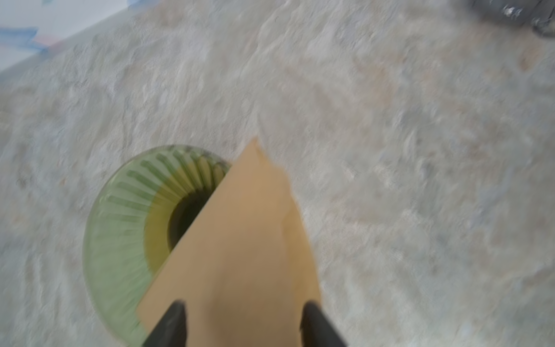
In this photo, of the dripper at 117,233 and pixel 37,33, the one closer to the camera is the dripper at 117,233.
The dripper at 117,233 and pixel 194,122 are 214 millimeters apart.
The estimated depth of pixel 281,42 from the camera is 343 millimeters.
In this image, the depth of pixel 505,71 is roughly 313 millimeters.
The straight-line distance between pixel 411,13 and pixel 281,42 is 159 millimeters.
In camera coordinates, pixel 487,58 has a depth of 317 millimeters.
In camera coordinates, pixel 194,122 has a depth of 333 millimeters.
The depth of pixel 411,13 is 335 millimeters.
